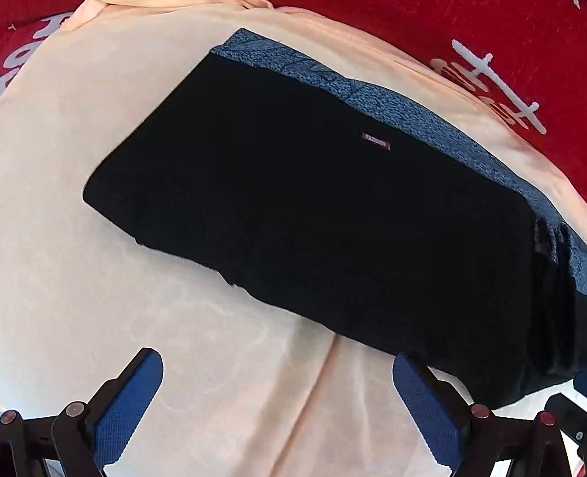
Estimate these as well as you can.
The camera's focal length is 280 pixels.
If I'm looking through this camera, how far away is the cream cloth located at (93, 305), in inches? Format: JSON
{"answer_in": 5.8}

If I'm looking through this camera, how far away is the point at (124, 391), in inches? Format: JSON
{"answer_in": 2.6}

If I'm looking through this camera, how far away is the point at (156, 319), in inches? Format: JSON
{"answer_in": 6.1}

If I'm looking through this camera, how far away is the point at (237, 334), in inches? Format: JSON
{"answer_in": 6.4}

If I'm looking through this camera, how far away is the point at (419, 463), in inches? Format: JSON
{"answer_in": 5.8}

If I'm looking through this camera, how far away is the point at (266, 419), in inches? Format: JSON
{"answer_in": 6.0}

